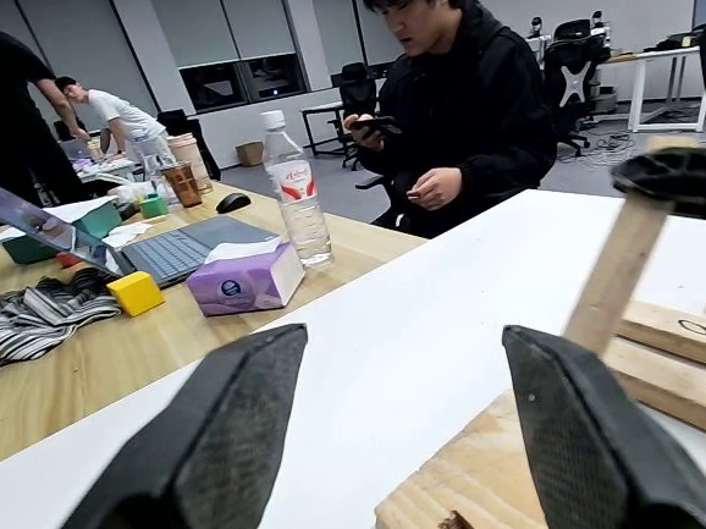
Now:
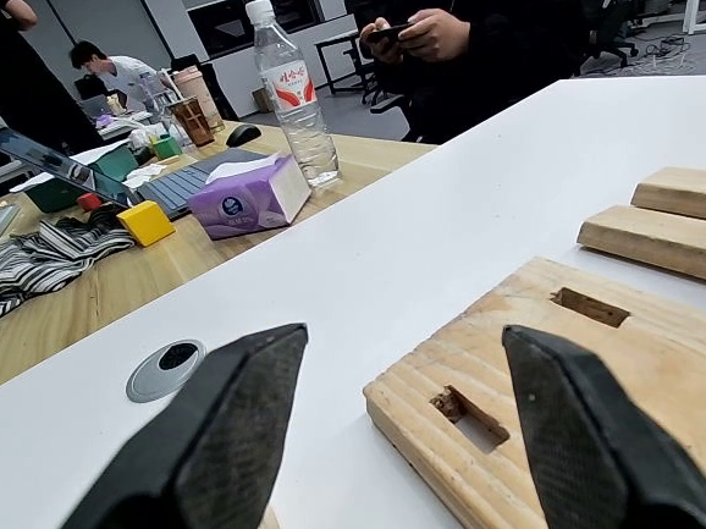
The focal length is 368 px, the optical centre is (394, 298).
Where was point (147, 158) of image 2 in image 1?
[131, 214]
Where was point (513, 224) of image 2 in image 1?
[495, 332]
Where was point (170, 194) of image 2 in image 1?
[159, 260]
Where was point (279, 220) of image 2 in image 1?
[275, 302]
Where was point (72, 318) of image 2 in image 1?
[55, 393]
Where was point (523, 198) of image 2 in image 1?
[502, 306]
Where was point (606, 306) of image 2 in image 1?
hidden
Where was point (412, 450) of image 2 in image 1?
out of view
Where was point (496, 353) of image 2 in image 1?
[493, 478]
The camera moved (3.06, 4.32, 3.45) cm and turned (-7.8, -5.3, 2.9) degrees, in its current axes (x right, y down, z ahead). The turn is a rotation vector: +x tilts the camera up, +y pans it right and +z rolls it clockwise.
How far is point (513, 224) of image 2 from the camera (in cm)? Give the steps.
In image 1: (495, 332)
Lens distortion: small
Corrected for the turn = (495, 332) rotated by (7.8, 5.3, -2.9) degrees = (533, 276)
Disparity in y = 276 - 224 = 52 px
Pixels from centre = 276 - 298 = -22 px
Depth = (focal length * move down - pixels from centre * move ahead) / disparity = (368 * 4.32 - (-22) * 3.45) / 52 = (1589.76 - (-75.9)) / 52 = 1665.66 / 52 = 32.0 cm
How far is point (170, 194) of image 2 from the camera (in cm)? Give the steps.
In image 1: (159, 260)
Lens distortion: small
Corrected for the turn = (159, 260) rotated by (7.8, 5.3, -2.9) degrees = (197, 223)
Disparity in y = 223 - 194 = 29 px
Pixels from centre = 223 - 298 = -75 px
Depth = (focal length * move down - pixels from centre * move ahead) / disparity = (368 * 4.32 - (-75) * 3.45) / 29 = (1589.76 - (-258.75)) / 29 = 1848.51 / 29 = 63.7 cm
